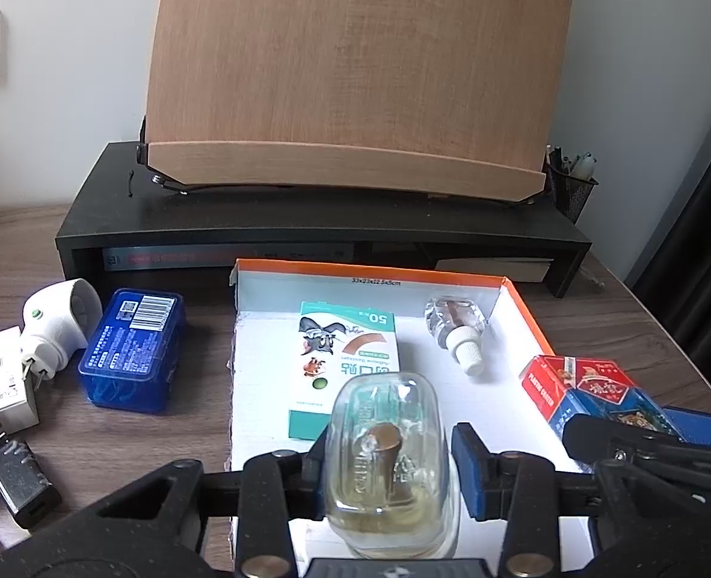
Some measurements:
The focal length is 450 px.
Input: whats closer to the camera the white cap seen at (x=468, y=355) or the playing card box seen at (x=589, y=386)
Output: Pretty sure it's the playing card box.
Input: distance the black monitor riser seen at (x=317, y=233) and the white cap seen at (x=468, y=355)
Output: Just about 14.9 cm.
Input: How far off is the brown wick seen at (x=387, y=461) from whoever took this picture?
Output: 11.4 cm, roughly.
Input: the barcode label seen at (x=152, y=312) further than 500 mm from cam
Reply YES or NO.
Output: NO.
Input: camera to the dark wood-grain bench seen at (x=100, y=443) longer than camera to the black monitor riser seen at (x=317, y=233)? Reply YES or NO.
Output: NO.
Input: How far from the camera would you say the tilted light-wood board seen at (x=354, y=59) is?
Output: 35.3 cm from the camera.
